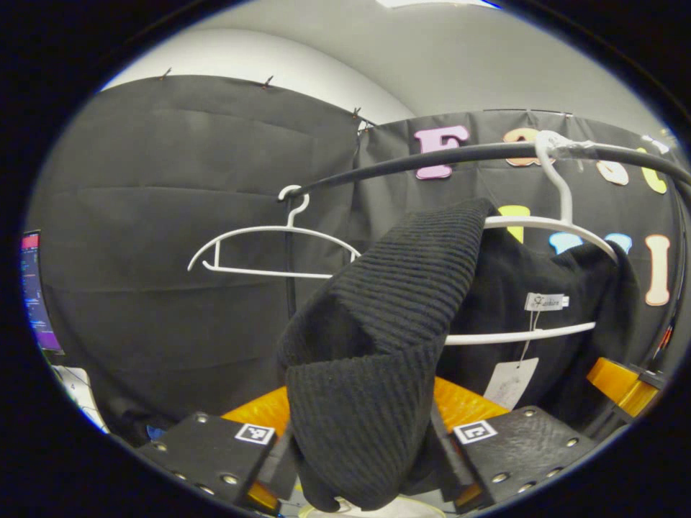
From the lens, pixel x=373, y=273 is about 8.9 centimeters away.
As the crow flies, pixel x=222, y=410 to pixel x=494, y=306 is 120.1 centimeters.
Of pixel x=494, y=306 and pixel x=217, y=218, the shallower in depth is pixel x=494, y=306.
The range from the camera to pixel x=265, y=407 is 8.6 centimeters.
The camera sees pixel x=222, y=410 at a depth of 73.3 centimeters.
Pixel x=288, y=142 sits 105.8 centimeters from the camera.
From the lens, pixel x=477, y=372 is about 15.1 centimeters away.
